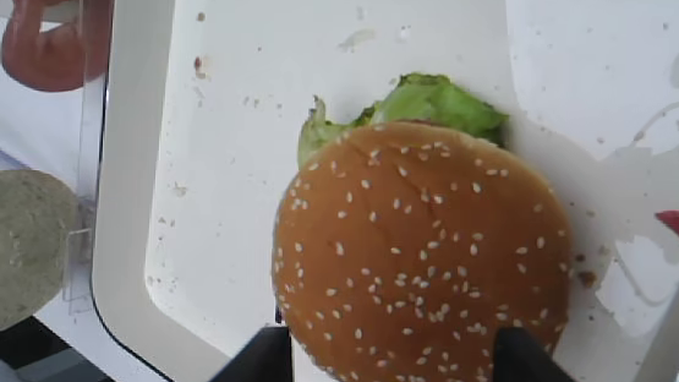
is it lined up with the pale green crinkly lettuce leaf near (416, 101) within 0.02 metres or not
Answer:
No.
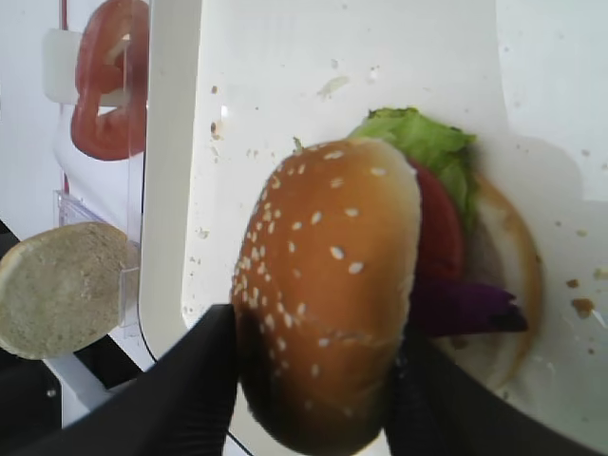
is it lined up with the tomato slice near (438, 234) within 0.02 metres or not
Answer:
No.
